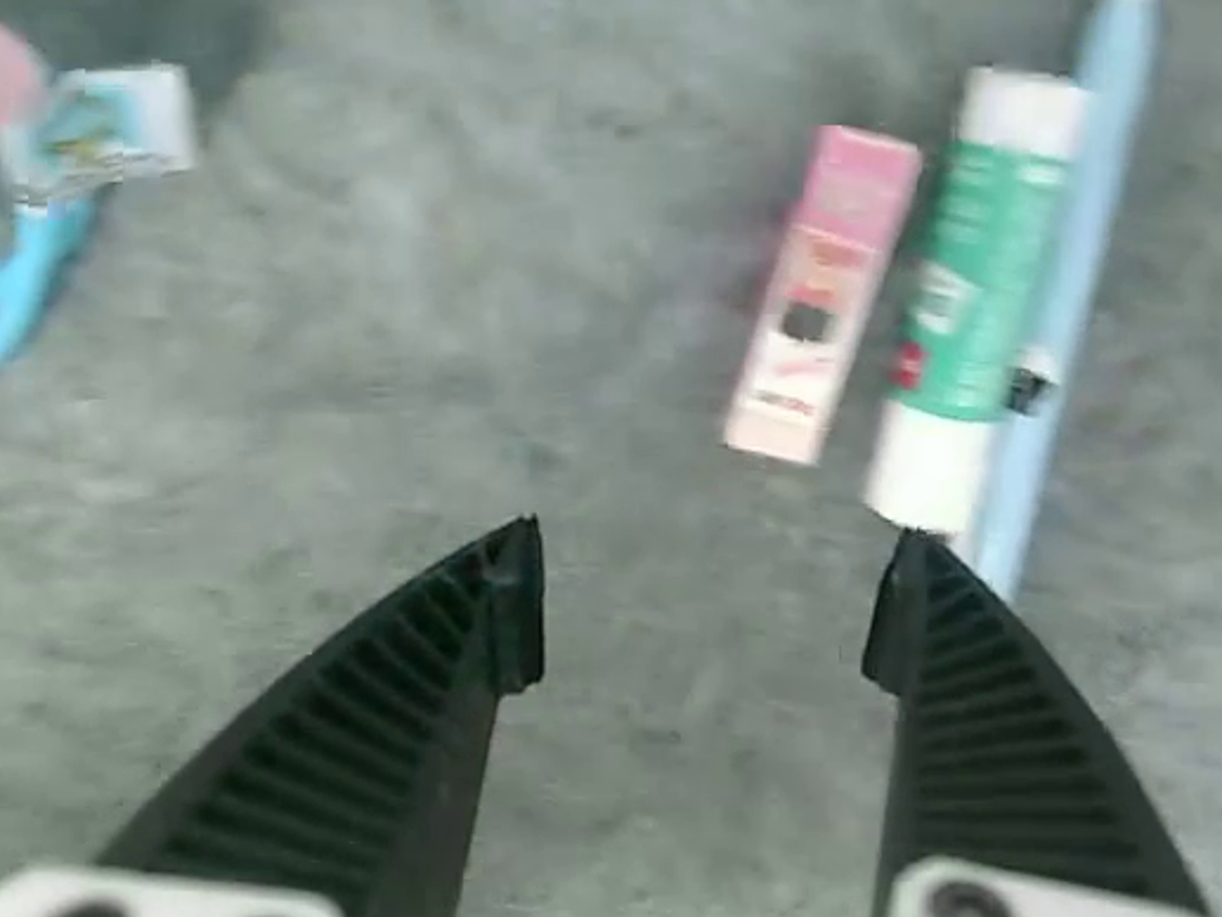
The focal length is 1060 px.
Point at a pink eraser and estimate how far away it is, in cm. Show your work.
Position in the image: (823, 291)
Opposite edges: (766, 455), (875, 135)
Size in the image = √((875 − 766)² + (455 − 135)²) = 338 px
Physical size ≈ 5.9 cm
Depth = focal length × physical size ÷ size in the image = 1060 × 5.9 ÷ 338 = 18.5 cm
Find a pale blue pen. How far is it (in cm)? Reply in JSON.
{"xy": [1107, 57], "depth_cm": 18.8}
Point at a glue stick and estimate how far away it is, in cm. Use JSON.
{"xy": [977, 296], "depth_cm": 18.7}
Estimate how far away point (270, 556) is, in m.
0.212
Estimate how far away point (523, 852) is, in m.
0.234
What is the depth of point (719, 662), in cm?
22.4
